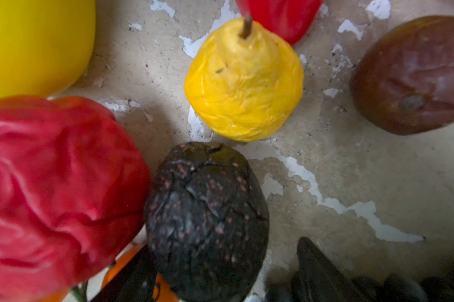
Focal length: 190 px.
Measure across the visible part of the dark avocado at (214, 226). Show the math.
Physical span ≈ 4.8 cm
Edges: (145, 223), (268, 229)
Span in the image = √((268 − 145)² + (229 − 223)²) = 123 px
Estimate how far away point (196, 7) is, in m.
0.118
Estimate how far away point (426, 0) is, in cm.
12.0
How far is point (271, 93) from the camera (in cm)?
7.5
